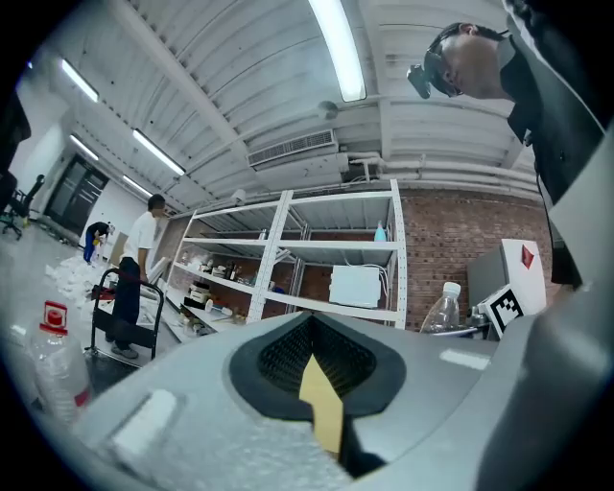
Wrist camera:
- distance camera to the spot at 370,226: 1.5 metres
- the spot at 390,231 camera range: 1.4 metres
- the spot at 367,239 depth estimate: 1.6 metres
